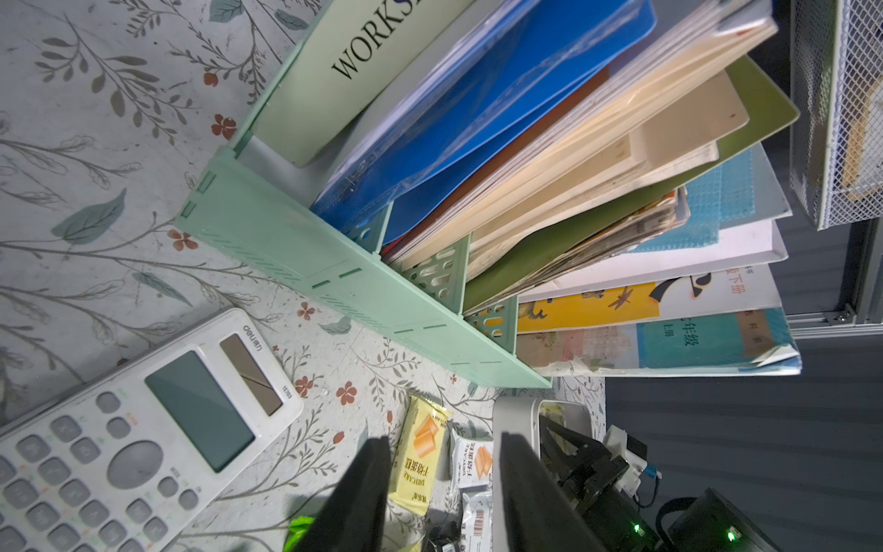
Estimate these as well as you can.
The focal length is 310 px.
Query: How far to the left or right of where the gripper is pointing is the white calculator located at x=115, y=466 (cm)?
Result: left 14.5
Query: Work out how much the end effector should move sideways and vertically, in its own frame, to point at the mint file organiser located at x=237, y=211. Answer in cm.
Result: left 10.2, up 4.5
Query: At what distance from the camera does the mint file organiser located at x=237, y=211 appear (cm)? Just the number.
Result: 15.5
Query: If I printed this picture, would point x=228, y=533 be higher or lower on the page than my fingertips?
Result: lower
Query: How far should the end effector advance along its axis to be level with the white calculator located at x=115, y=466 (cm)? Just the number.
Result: 2.4
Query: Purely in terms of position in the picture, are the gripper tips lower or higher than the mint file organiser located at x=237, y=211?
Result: lower
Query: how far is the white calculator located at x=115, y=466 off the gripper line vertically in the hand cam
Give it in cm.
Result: down 4.5
